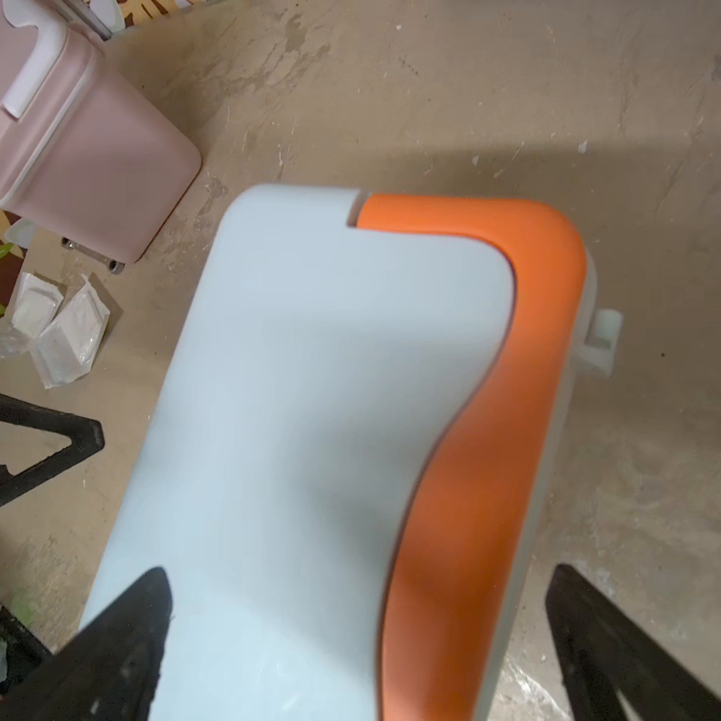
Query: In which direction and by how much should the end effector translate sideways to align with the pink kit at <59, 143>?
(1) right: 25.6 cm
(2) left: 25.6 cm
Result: (2)
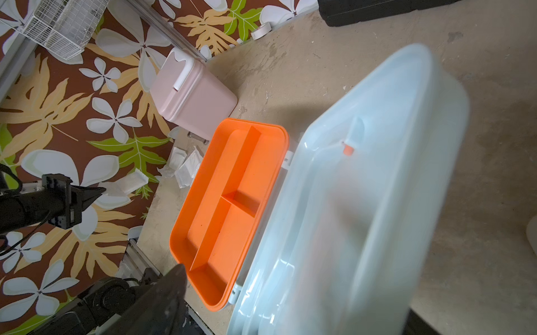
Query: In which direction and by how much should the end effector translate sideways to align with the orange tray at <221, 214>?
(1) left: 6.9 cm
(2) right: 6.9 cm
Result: (1)
